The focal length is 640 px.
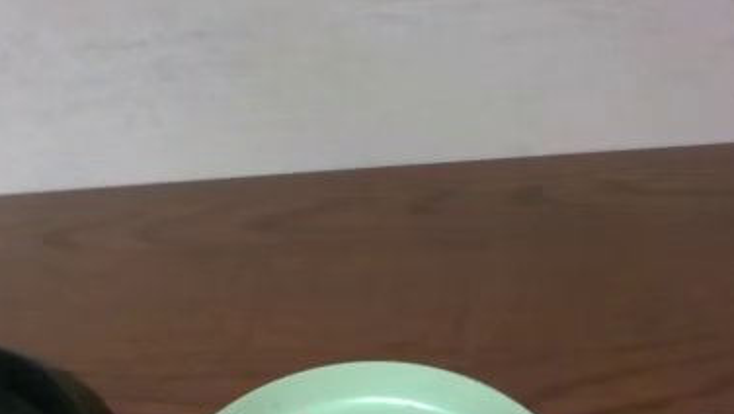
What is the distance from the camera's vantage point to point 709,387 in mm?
329

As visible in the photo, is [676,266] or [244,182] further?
[244,182]

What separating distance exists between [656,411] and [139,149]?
50.6 centimetres

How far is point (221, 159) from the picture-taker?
0.625 m

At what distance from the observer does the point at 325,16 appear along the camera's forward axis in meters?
0.564

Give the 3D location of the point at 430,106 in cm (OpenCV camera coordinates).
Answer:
(5.8, -9.2, 59.7)

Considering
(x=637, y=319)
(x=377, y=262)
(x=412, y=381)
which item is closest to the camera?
(x=412, y=381)

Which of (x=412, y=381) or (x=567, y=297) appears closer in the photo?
(x=412, y=381)

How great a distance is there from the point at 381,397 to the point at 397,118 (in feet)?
1.114

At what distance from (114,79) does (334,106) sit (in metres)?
0.207

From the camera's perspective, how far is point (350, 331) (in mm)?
398

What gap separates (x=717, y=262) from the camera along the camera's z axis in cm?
42.9

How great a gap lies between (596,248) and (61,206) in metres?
0.494

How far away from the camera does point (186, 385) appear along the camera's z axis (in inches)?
14.35

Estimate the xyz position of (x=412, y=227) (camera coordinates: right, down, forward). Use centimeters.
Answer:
(3.7, 1.7, 51.2)

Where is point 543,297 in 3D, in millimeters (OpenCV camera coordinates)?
(115, 59, 412)

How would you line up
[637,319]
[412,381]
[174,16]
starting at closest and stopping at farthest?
[412,381] < [637,319] < [174,16]

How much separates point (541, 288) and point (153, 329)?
0.262m

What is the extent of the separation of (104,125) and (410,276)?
35.3 centimetres

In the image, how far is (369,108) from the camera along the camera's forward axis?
599 mm

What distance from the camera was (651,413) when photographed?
317 mm

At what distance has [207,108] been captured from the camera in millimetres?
602

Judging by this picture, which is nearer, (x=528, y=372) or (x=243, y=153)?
(x=528, y=372)
